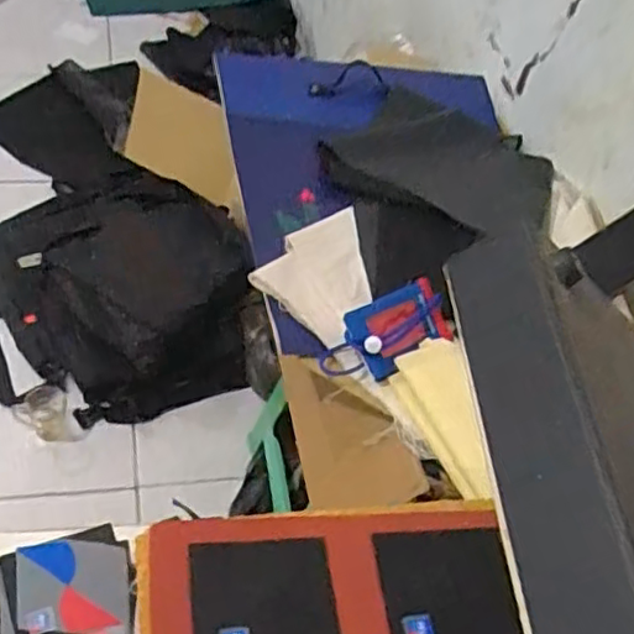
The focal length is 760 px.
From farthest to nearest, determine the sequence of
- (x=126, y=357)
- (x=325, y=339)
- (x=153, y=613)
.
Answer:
(x=126, y=357), (x=325, y=339), (x=153, y=613)

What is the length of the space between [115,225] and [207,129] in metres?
0.303

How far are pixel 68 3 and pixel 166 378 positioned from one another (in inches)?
48.75

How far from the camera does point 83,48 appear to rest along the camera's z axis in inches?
79.22

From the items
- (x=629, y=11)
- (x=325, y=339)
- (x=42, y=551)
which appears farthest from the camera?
(x=629, y=11)

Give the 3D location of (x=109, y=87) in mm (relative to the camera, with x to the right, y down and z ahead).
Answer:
(-518, -569, 1878)

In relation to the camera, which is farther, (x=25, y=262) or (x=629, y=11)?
(x=25, y=262)

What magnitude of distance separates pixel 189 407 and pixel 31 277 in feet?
1.393

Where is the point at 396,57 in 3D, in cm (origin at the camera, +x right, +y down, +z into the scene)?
(11.4, -38.6, 117.8)

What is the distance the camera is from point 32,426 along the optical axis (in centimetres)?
132.6

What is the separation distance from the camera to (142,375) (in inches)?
56.29

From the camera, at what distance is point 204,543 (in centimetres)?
51.8

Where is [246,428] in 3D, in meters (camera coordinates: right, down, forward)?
(-0.132, 0.208, 1.390)

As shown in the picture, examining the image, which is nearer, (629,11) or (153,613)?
(153,613)

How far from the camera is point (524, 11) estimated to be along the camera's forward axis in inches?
45.19

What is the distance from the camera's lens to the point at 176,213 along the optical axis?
1.596 m

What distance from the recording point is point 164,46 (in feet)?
6.721

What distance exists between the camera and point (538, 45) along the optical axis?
1.090 m

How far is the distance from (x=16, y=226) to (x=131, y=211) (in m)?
0.246

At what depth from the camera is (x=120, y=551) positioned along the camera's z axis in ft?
2.072

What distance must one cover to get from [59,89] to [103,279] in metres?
0.630

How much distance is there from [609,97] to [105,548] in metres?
0.780

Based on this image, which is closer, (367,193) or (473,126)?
(367,193)
